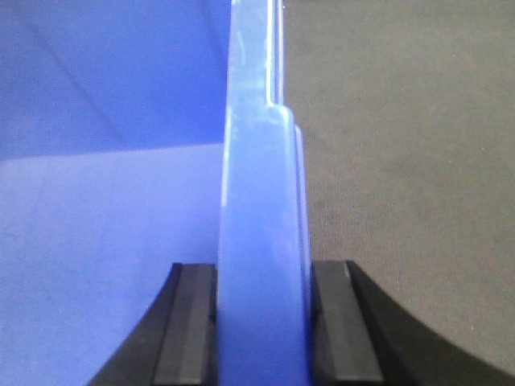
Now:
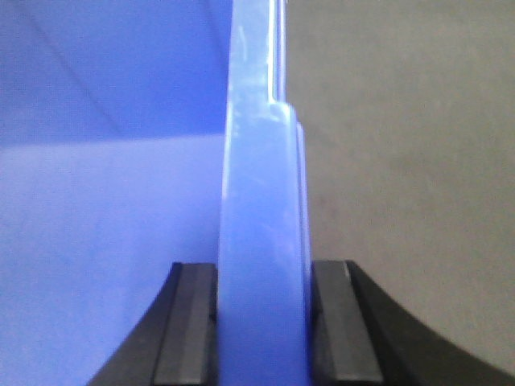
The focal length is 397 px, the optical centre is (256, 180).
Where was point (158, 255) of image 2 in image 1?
[161, 261]
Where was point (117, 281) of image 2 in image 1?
[120, 287]
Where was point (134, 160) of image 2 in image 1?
[136, 167]
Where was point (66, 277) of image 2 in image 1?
[69, 284]
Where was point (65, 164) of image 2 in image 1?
[67, 171]
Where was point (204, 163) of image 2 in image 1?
[205, 170]
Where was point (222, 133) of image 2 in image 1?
[222, 138]
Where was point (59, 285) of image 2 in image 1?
[62, 292]
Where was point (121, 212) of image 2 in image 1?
[123, 219]
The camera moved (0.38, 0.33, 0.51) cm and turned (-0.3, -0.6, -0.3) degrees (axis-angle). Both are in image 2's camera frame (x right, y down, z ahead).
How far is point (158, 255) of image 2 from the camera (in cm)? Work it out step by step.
Match in image 1: (161, 261)
Lens distortion: small
Corrected for the turn = (161, 261) rotated by (0.3, 0.6, 0.3) degrees = (165, 258)
Disparity in x = 165 - 158 = 7 px, too small to triangulate
Depth by eye: about 29.0 cm
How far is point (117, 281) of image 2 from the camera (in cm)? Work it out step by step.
Match in image 1: (120, 287)
Lens distortion: small
Corrected for the turn = (120, 287) rotated by (0.3, 0.6, 0.3) degrees = (124, 284)
Disparity in x = 124 - 117 = 7 px, too small to triangulate
Depth by eye: about 28.4 cm
